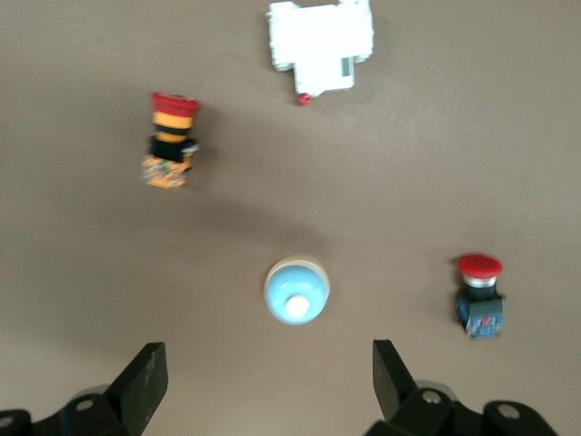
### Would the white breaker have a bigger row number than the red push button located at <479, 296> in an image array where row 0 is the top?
no

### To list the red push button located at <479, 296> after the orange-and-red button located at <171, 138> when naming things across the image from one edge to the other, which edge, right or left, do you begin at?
left

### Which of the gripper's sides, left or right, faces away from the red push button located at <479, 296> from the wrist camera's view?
left

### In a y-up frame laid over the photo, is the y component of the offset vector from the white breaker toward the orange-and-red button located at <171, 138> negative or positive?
negative

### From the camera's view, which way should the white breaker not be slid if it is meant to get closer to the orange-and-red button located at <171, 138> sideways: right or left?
right

